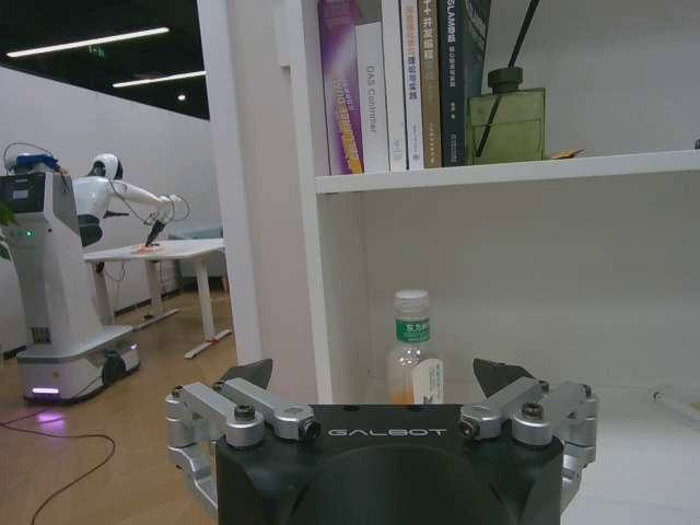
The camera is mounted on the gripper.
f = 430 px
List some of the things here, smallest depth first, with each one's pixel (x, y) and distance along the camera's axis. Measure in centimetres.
1. dark blue book: [463, 23], 46.7 cm
2. brown book: [429, 44], 47.2 cm
3. white book: [407, 37], 47.6 cm
4. white table: [645, 469], 47.9 cm
5. white book: [389, 49], 48.4 cm
6. purple book: [338, 19], 49.6 cm
7. clear plastic bottle: [415, 374], 50.0 cm
8. white book: [373, 107], 50.4 cm
9. green glass bottle: [508, 124], 52.4 cm
10. white mobile robot: [70, 354], 235.8 cm
11. white table: [196, 251], 317.3 cm
12. gray sofa: [216, 263], 496.6 cm

